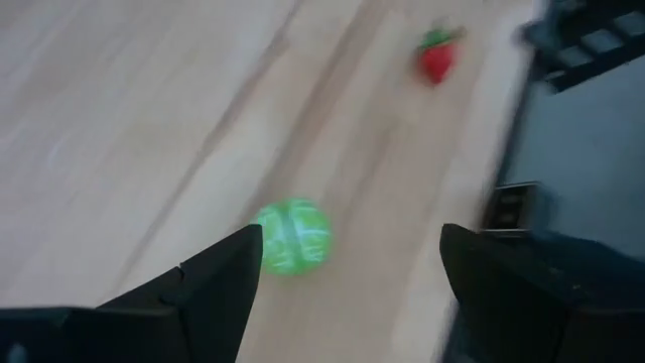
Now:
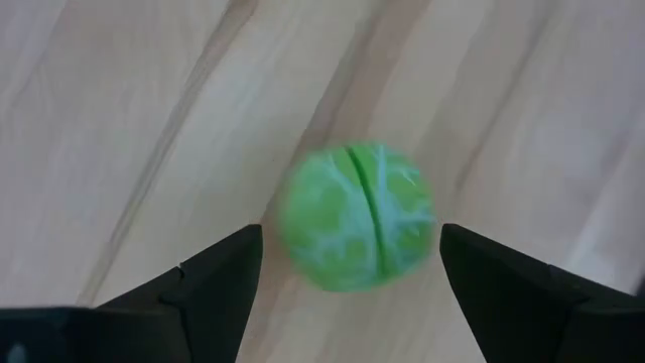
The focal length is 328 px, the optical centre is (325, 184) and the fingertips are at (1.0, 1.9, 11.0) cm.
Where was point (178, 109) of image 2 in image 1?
[183, 180]
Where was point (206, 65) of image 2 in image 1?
[202, 155]
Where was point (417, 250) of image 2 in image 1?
[316, 247]
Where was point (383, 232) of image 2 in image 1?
[296, 237]
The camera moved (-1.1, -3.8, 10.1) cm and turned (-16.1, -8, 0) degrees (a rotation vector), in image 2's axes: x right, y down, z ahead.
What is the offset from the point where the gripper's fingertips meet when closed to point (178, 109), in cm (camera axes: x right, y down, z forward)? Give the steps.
In image 1: (183, 180)
Lens distortion: small
With the camera's turn undone = (183, 180) rotated by (16.1, 8, 0) degrees = (230, 87)
Parallax in x = 230 - 178 = 52 px
Pixels from centre = 230 - 325 = -95 px
Depth = (focal length * move right - pixels from centre * move ahead) / parallax = (328 * (-1.1) - (-95) * 10.1) / 52 = (-360.8 - (-959.5)) / 52 = 598.7 / 52 = 11.5 cm
Right of the camera = (x - centre x) * depth / focal length = (178 - 325) * 11.5 / 328 = -5.2 cm
Down from the camera = (y - centre y) * depth / focal length = (109 - 184) * 11.5 / 328 = -2.6 cm
Offset = (right, down, depth) - fingertips = (-5.2, -2.6, 11.5) - (1.0, 1.9, 11.0) = (-6.2, -4.5, 0.5) cm
Between the fingers? no
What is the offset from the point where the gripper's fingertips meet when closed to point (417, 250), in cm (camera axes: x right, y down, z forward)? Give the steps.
In image 1: (316, 247)
Lens distortion: small
With the camera's turn undone = (316, 247) rotated by (16.1, 8, 0) degrees = (362, 154)
Parallax in y = 154 - 250 = -96 px
Pixels from centre = 154 - 184 = -30 px
Depth = (focal length * move down - pixels from centre * move ahead) / parallax = (328 * (-3.8) - (-30) * 10.1) / (-96) = (-1246.4 - (-303)) / (-96) = -943.4 / (-96) = 9.8 cm
Right of the camera = (x - centre x) * depth / focal length = (417 - 325) * 9.8 / 328 = 2.7 cm
Down from the camera = (y - centre y) * depth / focal length = (250 - 184) * 9.8 / 328 = 2.0 cm
Offset = (right, down, depth) - fingertips = (2.7, 2.0, 9.8) - (1.0, 1.9, 11.0) = (1.7, 0.1, -1.2) cm
Between the fingers? yes
